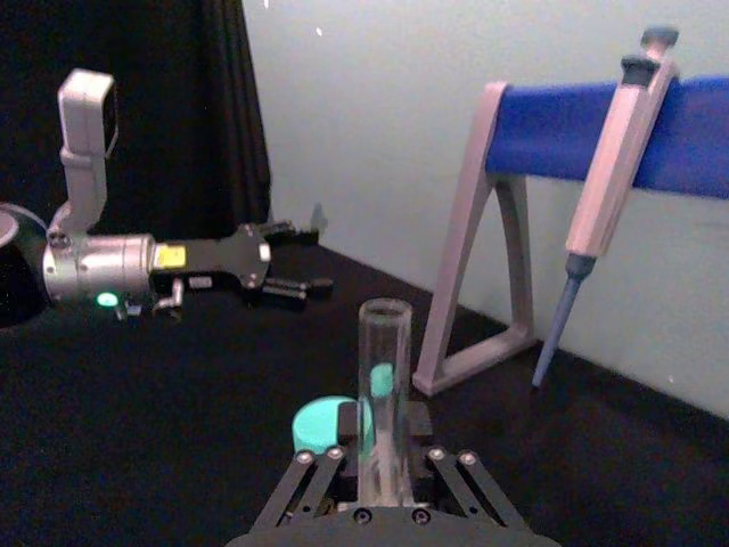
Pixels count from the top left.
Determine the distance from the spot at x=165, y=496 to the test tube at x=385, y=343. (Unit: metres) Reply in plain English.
Between the spot at x=165, y=496 and the test tube at x=385, y=343, the distance is 0.265 metres.

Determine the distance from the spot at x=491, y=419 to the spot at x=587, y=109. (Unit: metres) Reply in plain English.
Between the spot at x=491, y=419 and the spot at x=587, y=109, the distance is 0.255 metres.

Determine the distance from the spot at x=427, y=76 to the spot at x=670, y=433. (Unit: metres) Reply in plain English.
Between the spot at x=427, y=76 and the spot at x=670, y=433, the distance is 0.462 metres.

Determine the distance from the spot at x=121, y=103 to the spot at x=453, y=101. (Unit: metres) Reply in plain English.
Between the spot at x=121, y=103 and the spot at x=453, y=101, the distance is 0.649 metres.

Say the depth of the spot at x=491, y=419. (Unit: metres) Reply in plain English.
From the viewpoint of this photo, the spot at x=491, y=419 is 0.385 metres away.

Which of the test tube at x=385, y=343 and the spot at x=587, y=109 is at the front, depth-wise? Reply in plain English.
Of the test tube at x=385, y=343 and the spot at x=587, y=109, nearest the camera position is the test tube at x=385, y=343.

